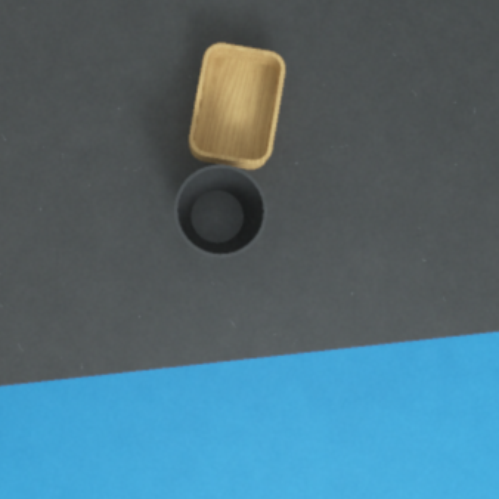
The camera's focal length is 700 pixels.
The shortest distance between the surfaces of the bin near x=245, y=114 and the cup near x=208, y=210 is 1.9 cm.
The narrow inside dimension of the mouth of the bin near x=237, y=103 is 7.5 cm.
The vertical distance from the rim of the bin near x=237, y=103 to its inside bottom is 3.4 cm.
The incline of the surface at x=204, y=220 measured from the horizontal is 0°.
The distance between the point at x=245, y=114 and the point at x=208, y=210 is 10.8 cm.
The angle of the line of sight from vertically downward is 5°.
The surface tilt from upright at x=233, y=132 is 90°.
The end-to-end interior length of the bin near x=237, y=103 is 10.8 cm.
